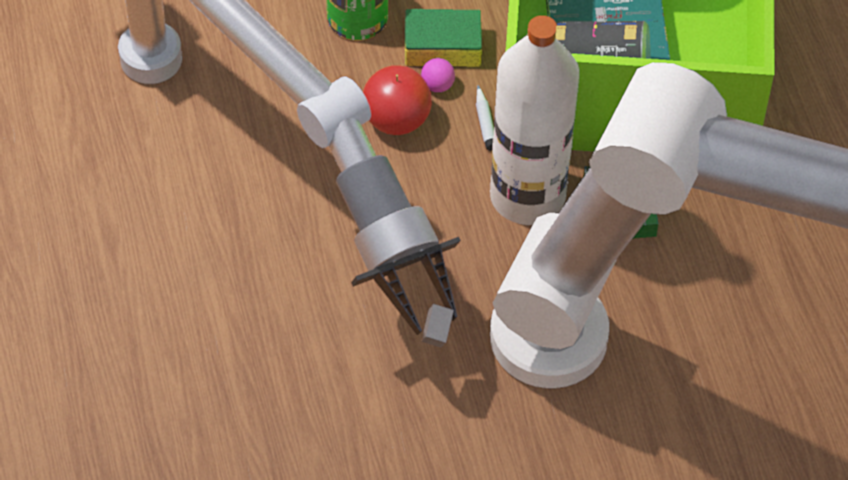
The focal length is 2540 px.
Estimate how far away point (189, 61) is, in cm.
304.6
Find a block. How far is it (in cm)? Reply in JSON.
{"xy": [437, 325], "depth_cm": 273.6}
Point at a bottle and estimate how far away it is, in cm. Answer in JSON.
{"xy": [533, 125], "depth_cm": 276.1}
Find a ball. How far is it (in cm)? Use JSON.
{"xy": [438, 75], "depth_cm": 299.5}
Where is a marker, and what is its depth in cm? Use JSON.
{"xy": [485, 120], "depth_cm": 298.7}
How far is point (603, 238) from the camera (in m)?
2.56
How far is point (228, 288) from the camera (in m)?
2.87
